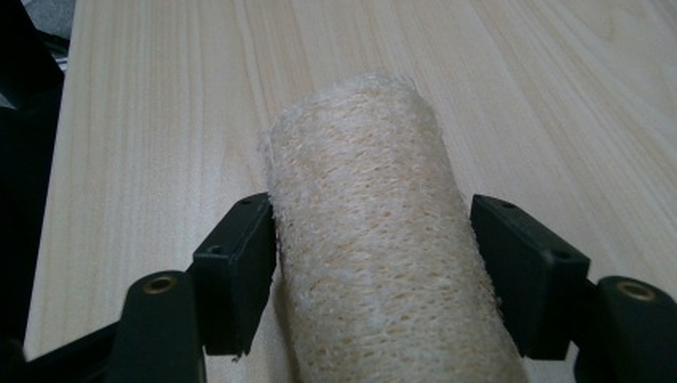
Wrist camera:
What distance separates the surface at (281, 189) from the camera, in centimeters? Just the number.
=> 7.2
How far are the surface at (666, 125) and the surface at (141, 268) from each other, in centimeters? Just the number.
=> 19.8
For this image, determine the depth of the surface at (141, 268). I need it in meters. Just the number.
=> 0.116
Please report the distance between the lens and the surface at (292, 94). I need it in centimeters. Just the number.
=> 14.4
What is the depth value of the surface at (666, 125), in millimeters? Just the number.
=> 131
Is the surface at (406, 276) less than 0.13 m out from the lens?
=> Yes.
